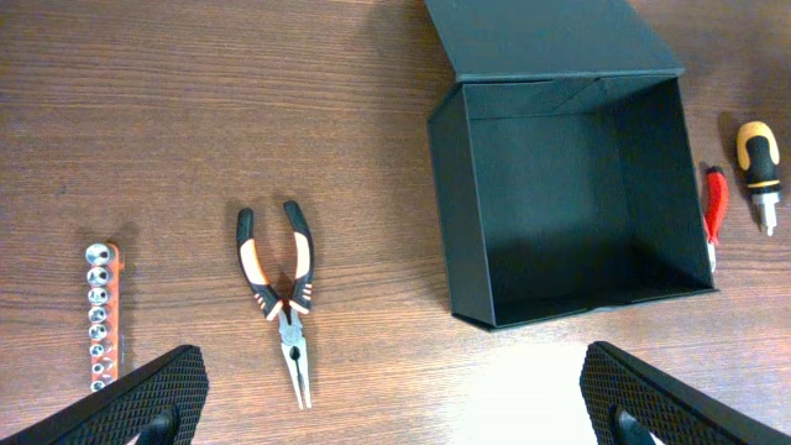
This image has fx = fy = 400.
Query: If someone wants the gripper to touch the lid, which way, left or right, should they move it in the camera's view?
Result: right
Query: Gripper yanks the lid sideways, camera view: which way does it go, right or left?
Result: left
